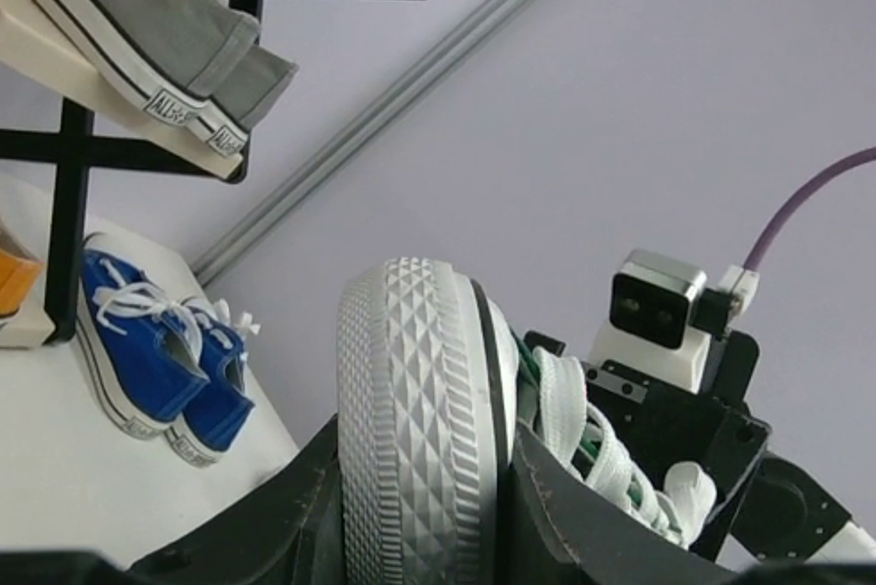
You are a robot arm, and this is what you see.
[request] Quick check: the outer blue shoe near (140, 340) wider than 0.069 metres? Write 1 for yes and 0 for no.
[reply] 1
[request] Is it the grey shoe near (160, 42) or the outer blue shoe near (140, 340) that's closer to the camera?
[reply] grey shoe
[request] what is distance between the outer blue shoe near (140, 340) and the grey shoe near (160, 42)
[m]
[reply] 0.304
